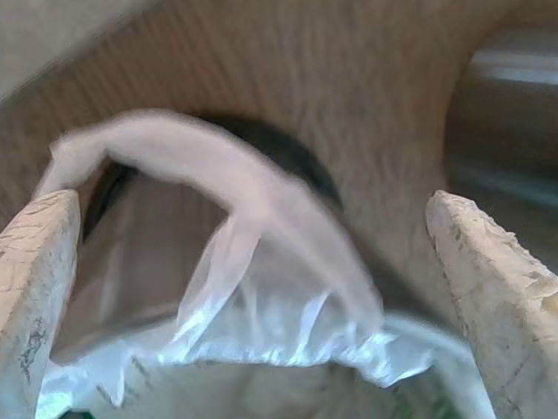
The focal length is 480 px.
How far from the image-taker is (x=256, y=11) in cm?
39.8

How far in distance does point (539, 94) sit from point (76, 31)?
1.168 ft

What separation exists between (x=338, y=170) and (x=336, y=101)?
2.41 inches

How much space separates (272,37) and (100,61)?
5.62 inches

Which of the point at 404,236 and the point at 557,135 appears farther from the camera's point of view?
the point at 404,236

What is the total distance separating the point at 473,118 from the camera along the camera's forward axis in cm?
43.9

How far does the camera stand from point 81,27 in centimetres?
36.8

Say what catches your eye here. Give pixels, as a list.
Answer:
- white crinkly plastic trash bag (258, 335)

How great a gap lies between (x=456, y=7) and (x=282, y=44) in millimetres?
156

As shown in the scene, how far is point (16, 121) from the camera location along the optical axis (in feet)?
1.222

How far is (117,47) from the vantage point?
1.243 ft

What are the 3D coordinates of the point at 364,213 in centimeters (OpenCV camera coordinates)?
(8.0, 0.5, 47.1)

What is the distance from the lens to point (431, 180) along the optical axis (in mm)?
478

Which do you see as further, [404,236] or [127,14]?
[404,236]

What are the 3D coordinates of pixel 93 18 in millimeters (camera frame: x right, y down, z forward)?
(-148, -151, 369)

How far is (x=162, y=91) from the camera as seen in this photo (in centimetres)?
39.5

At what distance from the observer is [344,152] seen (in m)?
0.451
